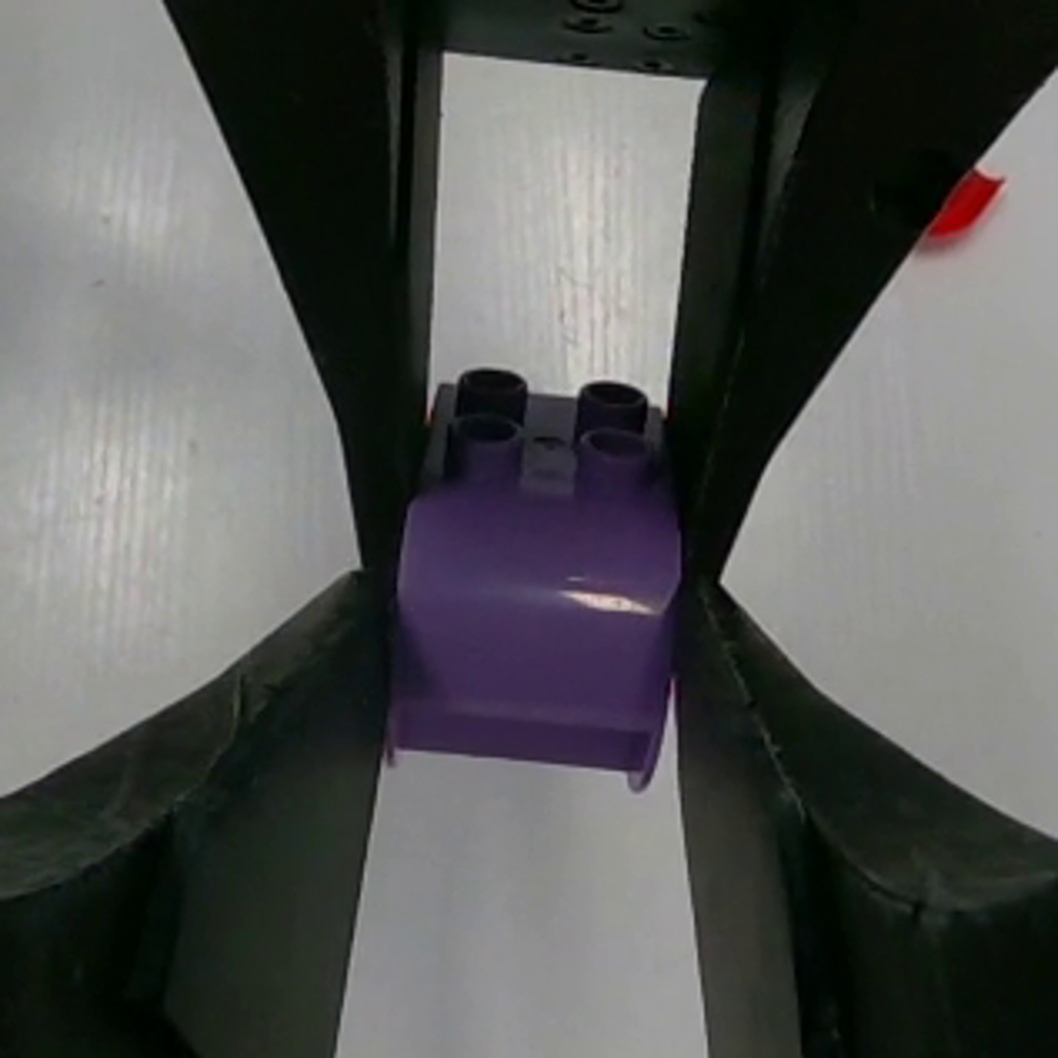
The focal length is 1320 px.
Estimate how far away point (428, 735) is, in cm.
15.2
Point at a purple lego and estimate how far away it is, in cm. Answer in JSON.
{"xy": [542, 619], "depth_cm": 14.7}
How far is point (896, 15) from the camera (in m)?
0.102
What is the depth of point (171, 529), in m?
0.411
